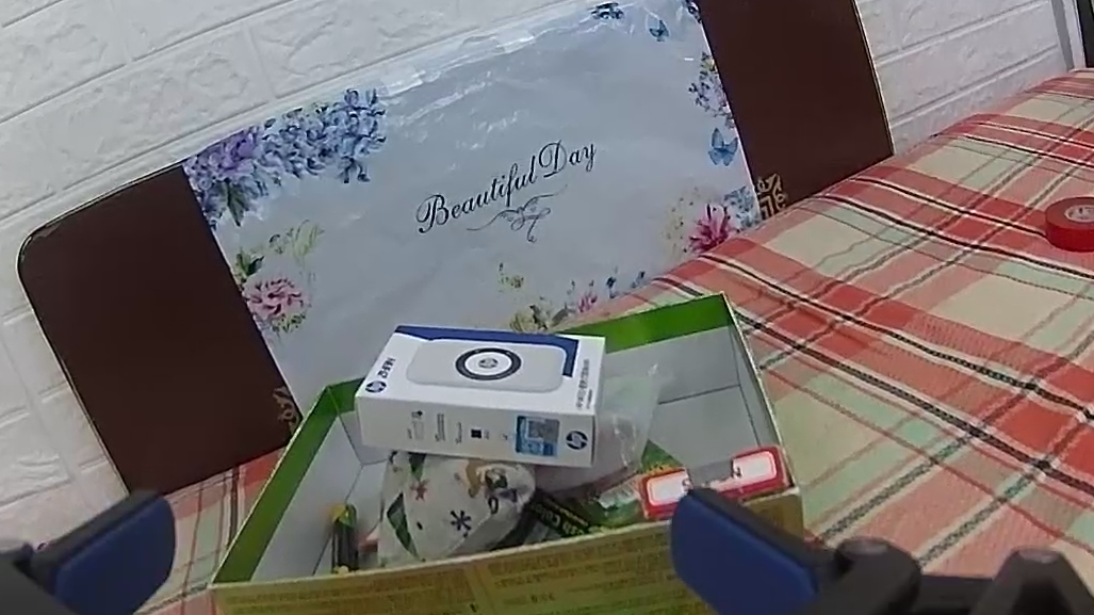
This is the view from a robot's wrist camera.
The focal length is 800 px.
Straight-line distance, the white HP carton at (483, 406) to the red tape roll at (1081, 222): 49.3 centimeters.
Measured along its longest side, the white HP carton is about 11.7 centimeters.
